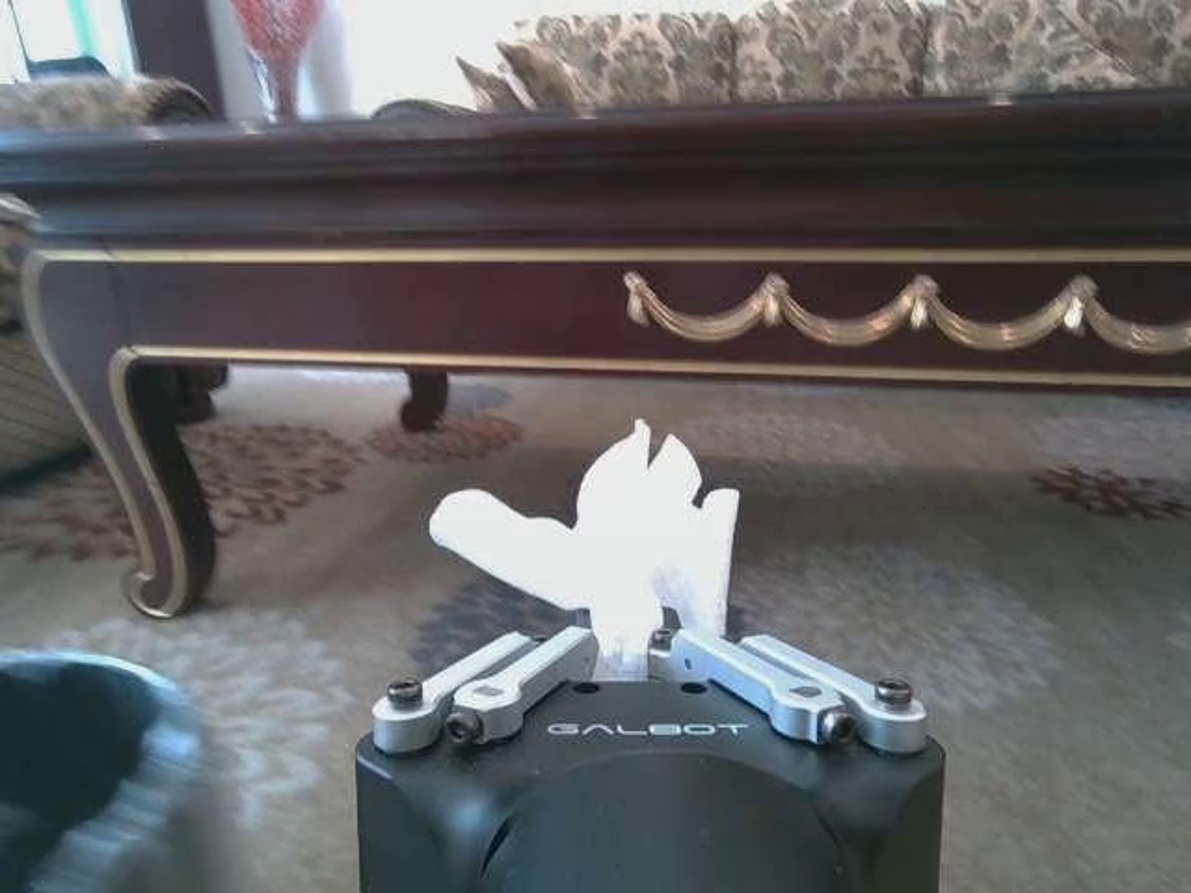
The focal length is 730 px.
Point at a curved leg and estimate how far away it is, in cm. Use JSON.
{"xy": [118, 395], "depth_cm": 73.8}
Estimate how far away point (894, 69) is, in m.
2.02
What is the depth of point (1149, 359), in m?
0.54
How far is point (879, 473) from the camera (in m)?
1.21
